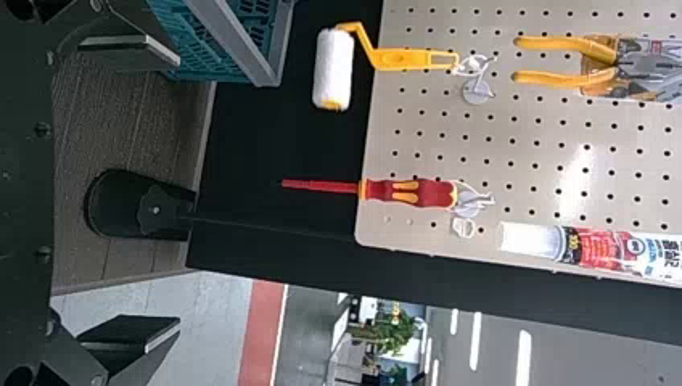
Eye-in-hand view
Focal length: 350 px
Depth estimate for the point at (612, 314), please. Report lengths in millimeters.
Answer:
About 426 mm.
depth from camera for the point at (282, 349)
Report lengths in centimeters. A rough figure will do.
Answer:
About 293 cm.
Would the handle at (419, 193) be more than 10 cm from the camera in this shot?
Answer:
Yes.
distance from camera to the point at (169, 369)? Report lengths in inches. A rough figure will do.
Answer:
About 68 in.
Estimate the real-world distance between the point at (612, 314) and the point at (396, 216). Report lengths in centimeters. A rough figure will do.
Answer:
About 29 cm.
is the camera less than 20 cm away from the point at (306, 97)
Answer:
No.
